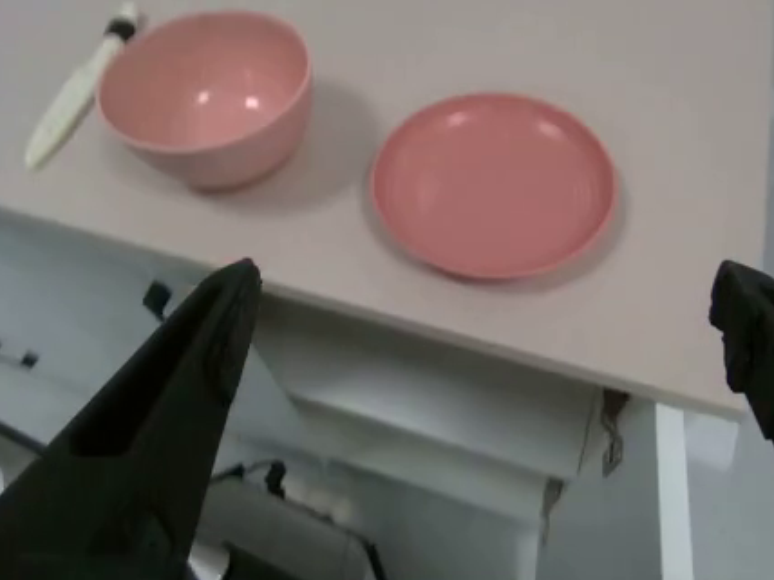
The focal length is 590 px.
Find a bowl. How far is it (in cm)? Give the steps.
Location: (207, 91)
Endpoints: (98, 101), (310, 101)
Size in pixels = 310 - 98 = 212 px
Real size ≈ 15.2 cm
Depth = focal length × real size / size in pixels = 590 × 15.2 / 212 = 42.3 cm
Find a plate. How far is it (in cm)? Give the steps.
Location: (490, 183)
Endpoints: (369, 187), (617, 187)
Size in pixels = 617 - 369 = 248 px
Real size ≈ 17.2 cm
Depth = focal length × real size / size in pixels = 590 × 17.2 / 248 = 40.9 cm
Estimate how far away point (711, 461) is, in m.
1.048
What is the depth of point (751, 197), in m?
0.416
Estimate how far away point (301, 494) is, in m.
1.093
